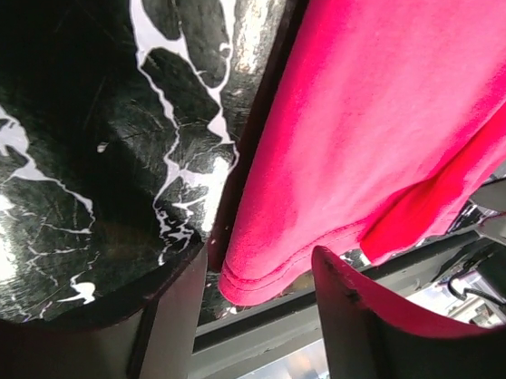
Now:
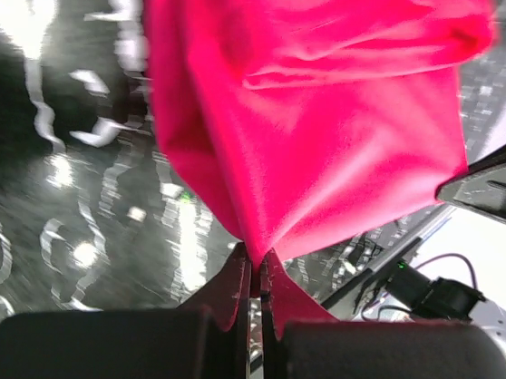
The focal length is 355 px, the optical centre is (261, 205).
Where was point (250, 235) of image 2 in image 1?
moved
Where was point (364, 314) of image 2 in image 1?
[437, 288]
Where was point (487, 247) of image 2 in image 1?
out of view
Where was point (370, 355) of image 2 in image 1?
on the gripper
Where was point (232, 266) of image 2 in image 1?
on the gripper
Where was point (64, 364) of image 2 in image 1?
on the gripper
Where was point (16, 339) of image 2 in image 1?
on the gripper
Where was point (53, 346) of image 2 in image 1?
on the gripper
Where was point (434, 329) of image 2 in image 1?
on the gripper
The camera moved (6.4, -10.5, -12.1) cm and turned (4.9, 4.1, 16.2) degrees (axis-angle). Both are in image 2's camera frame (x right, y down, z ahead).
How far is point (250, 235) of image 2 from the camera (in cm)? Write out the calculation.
In image 1: it moved, so can't triangulate
Estimated depth ≈ 13.2 cm
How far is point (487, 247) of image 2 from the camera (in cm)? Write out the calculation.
In image 1: out of view, so can't triangulate
Estimated depth ≈ 81.1 cm
